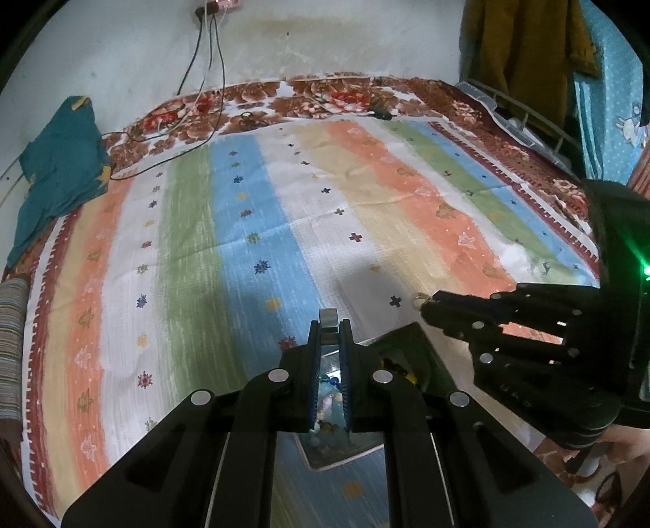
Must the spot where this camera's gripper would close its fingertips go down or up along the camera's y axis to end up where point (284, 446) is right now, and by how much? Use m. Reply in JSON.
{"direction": "down", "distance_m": 0.138}

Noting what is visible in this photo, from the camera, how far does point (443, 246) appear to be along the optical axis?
368 millimetres

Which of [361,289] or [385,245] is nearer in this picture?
[361,289]

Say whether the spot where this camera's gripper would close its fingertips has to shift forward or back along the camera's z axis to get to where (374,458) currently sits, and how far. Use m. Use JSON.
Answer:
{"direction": "forward", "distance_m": 0.056}

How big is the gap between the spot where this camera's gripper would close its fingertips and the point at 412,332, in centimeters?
12.1

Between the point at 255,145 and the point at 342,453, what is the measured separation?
0.619 meters

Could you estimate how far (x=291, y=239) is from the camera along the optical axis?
0.357 meters

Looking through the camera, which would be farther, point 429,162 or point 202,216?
point 429,162

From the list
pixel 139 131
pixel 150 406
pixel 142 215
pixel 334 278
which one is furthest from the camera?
pixel 139 131

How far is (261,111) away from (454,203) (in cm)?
62.9

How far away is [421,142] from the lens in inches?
24.06

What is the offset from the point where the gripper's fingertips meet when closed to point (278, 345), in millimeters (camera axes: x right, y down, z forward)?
(-57, 52, 135)

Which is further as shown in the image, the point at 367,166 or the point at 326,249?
the point at 367,166

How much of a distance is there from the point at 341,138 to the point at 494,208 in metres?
0.407

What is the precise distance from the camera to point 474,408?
57 millimetres

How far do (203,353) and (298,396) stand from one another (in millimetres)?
226

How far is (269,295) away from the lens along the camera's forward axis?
11.96 inches

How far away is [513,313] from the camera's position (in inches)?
5.11

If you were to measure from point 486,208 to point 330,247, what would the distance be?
36.4 cm

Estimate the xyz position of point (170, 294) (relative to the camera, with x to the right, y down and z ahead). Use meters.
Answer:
(-0.215, 0.036, 0.288)

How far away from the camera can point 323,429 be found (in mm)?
208

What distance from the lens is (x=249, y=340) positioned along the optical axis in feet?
0.866

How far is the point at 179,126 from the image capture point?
60.0 centimetres

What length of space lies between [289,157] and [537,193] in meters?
0.713

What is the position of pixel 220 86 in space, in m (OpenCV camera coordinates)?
(-0.399, -0.665, 0.671)

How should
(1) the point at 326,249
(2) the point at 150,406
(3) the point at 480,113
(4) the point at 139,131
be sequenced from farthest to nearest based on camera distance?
1. (3) the point at 480,113
2. (4) the point at 139,131
3. (1) the point at 326,249
4. (2) the point at 150,406

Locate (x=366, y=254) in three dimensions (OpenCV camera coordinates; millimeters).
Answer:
(52, -19, 347)
